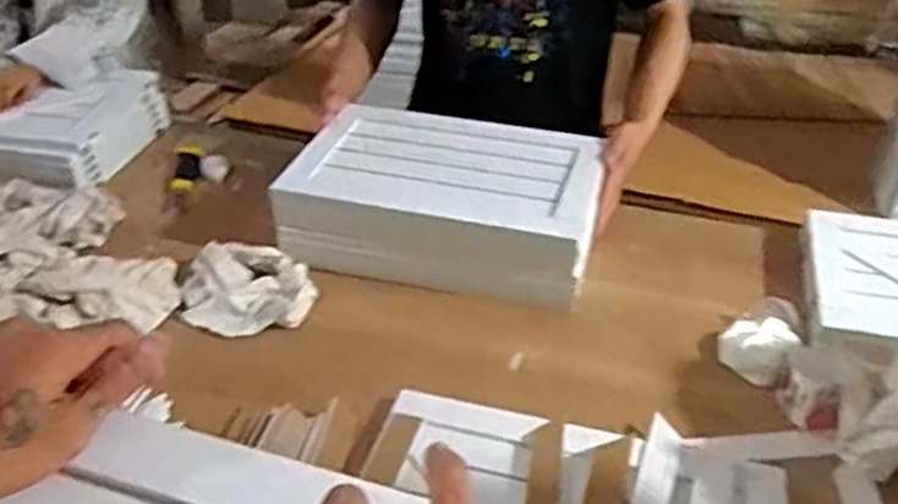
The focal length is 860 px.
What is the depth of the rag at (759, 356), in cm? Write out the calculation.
Endpoints: (723, 331), (784, 372)
Physical size ≈ 9.1 cm
Apparent size = √((784 - 723)² + (372 - 331)²) = 73 px
Distance from the camera = focal length · physical size / apparent size = 860 · 9.1 / 73 = 107.2 cm
